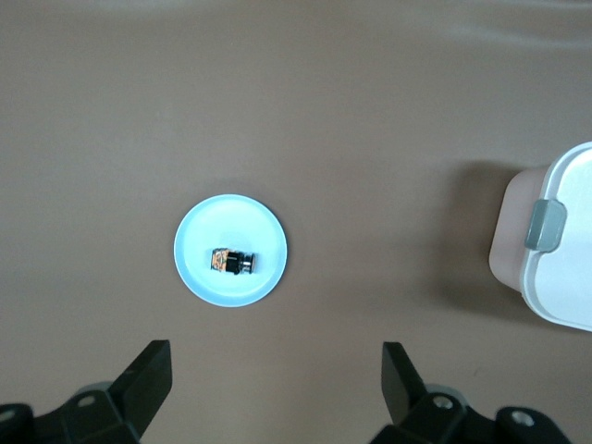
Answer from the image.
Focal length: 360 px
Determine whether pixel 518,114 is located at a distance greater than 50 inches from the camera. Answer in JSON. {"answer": false}
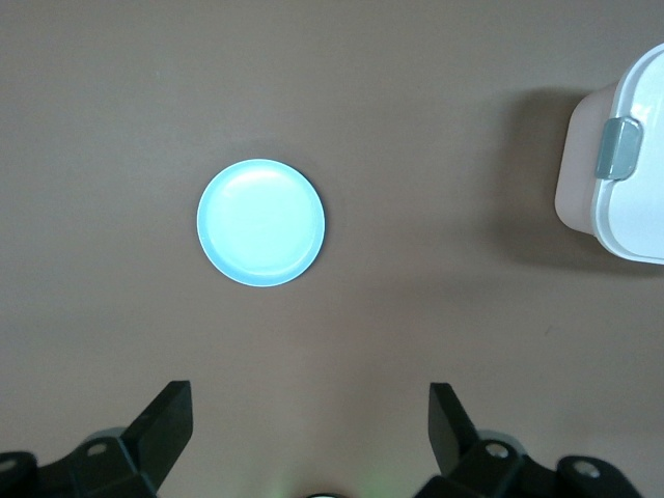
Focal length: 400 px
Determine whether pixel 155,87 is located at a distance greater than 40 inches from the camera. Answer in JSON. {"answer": false}
